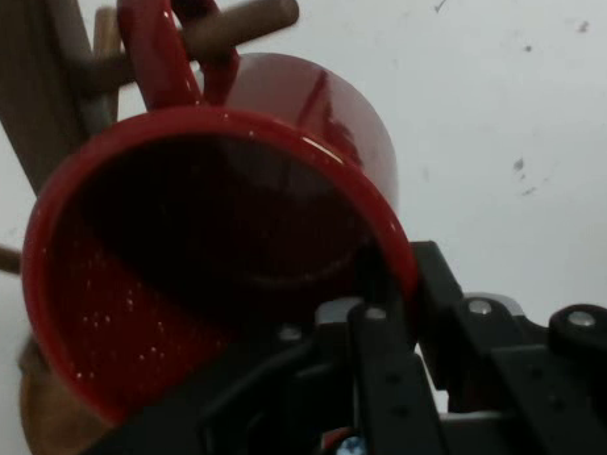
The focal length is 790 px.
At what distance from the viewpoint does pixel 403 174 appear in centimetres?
51.7

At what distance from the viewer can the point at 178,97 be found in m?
0.189

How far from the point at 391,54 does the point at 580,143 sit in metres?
0.140

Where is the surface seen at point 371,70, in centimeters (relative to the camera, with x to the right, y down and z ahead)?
(4.8, -11.0, 55.6)

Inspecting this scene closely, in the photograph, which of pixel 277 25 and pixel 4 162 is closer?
pixel 277 25

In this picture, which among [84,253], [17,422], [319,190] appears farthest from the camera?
[17,422]

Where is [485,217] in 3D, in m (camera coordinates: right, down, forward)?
(0.114, -0.006, 0.507)

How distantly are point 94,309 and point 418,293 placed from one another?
0.090m

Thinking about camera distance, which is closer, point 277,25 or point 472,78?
point 277,25

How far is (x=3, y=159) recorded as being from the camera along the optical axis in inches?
19.51

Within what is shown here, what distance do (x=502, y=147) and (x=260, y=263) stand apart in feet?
1.037

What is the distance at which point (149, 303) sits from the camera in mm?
234

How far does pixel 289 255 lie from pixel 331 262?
0.014 m

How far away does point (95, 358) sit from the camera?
0.209 m

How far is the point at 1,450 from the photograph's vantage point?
1.367 feet

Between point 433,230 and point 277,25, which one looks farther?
point 433,230

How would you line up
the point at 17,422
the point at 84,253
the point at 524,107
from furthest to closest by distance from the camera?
the point at 524,107 → the point at 17,422 → the point at 84,253

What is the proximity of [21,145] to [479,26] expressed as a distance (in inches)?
17.32

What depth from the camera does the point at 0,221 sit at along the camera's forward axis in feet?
1.563

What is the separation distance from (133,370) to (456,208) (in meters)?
0.328

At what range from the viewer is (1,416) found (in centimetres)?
42.4

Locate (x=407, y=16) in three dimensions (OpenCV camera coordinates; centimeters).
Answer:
(7.6, -15.5, 58.1)

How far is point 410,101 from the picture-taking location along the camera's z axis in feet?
1.789
